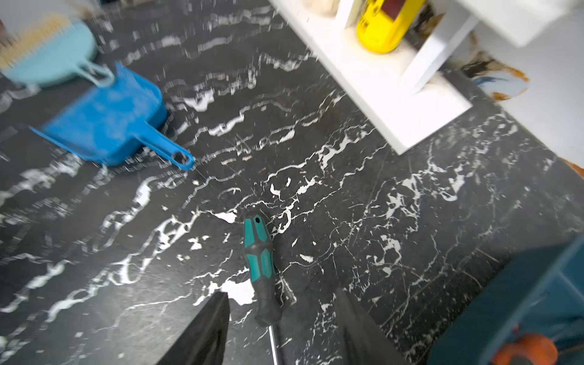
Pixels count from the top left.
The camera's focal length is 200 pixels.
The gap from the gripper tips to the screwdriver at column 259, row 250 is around four inches.
